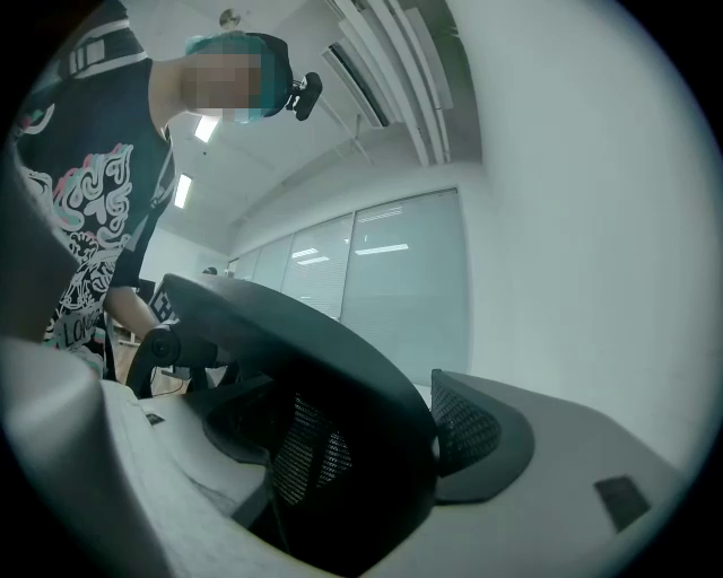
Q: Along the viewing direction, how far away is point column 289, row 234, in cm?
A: about 246.7 centimeters
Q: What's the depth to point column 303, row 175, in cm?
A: about 261.2 centimeters
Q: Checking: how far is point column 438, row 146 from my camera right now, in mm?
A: about 1230 millimeters
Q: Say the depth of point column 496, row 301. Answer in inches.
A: about 37.5 inches
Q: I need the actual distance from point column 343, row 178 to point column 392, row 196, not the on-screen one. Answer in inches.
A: about 36.9 inches
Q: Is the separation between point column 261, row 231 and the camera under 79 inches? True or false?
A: false
